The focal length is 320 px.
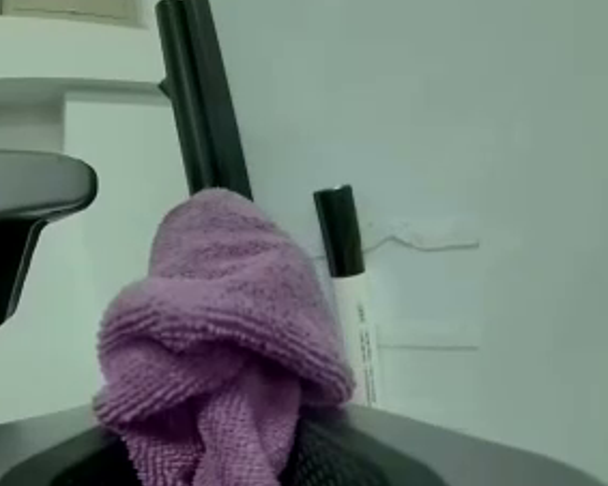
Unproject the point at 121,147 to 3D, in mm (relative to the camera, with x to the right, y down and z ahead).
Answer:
(-503, -275, 785)

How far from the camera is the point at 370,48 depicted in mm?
130

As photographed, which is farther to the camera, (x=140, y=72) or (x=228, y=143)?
(x=140, y=72)

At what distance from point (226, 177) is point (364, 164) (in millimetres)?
77

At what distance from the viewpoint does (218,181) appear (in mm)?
181

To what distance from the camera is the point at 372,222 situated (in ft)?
0.48

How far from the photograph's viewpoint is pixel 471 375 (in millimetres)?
134

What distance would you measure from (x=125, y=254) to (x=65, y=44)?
61.1 cm

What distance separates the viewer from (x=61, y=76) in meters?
0.60

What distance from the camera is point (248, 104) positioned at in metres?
0.17

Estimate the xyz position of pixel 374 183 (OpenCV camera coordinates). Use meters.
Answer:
(0.031, -0.026, 0.143)

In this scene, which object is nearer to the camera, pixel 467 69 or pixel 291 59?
pixel 467 69

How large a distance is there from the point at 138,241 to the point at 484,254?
0.86 metres

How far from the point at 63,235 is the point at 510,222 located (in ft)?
3.02

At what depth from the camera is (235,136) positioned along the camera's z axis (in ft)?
0.57

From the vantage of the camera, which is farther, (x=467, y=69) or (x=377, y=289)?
(x=377, y=289)

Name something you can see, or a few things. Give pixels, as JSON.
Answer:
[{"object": "bunched purple cloth", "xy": [207, 383]}]

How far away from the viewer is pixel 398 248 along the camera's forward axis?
0.14 m
